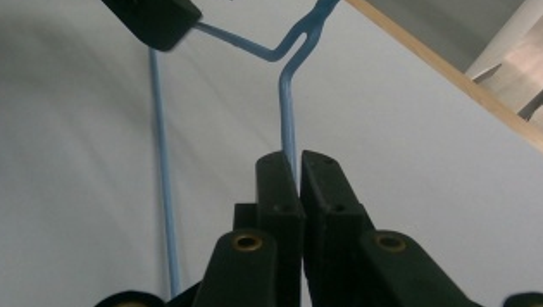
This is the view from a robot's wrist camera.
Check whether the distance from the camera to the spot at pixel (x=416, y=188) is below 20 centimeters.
Nope.
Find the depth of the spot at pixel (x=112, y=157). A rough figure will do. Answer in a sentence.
Seen from the camera, the spot at pixel (x=112, y=157) lies at a depth of 21 centimeters.
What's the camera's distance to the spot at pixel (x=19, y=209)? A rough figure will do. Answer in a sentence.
The spot at pixel (x=19, y=209) has a depth from the camera of 18 centimeters.
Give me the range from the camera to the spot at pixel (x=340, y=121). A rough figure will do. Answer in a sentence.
Seen from the camera, the spot at pixel (x=340, y=121) lies at a depth of 31 centimeters.
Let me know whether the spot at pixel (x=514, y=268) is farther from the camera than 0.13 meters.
Yep.
